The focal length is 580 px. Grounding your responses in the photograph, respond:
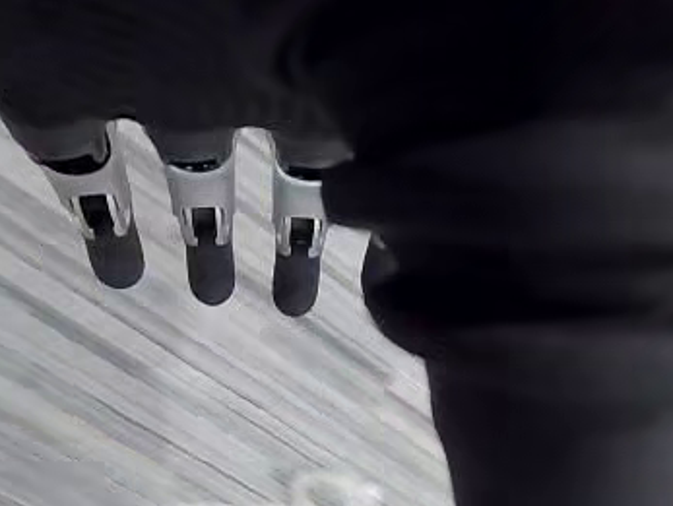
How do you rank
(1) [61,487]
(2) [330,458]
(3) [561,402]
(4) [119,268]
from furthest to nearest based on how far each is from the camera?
(2) [330,458]
(1) [61,487]
(4) [119,268]
(3) [561,402]

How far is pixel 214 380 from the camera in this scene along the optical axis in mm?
580

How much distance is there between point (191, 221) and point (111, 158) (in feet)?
0.123

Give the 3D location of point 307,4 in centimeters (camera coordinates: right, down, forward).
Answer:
(-0.3, -2.4, 6.4)

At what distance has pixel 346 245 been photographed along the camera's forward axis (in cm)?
68.8

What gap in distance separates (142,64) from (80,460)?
518 millimetres

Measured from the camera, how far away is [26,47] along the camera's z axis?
8.1cm

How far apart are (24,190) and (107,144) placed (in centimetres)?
47.0

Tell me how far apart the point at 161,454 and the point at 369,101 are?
547mm

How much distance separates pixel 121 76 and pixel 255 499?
57.0 centimetres

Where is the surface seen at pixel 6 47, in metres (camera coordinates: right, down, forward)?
(-0.044, -0.027, 0.081)

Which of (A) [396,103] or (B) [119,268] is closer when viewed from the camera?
(A) [396,103]

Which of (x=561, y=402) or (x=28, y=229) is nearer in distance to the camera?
(x=561, y=402)

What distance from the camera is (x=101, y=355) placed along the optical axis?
0.531 metres

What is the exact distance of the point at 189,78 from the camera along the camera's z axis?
82 millimetres

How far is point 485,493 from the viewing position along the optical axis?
6.5 cm

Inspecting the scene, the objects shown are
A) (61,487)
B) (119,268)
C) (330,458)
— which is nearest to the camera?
(119,268)

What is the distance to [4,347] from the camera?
0.492 m

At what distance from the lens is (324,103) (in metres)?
0.072

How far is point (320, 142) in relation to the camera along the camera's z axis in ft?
0.338

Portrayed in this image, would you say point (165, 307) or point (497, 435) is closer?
point (497, 435)

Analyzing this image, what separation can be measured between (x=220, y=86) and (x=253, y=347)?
54.4cm

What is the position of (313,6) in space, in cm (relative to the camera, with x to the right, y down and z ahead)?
(-0.3, -2.4, 6.4)
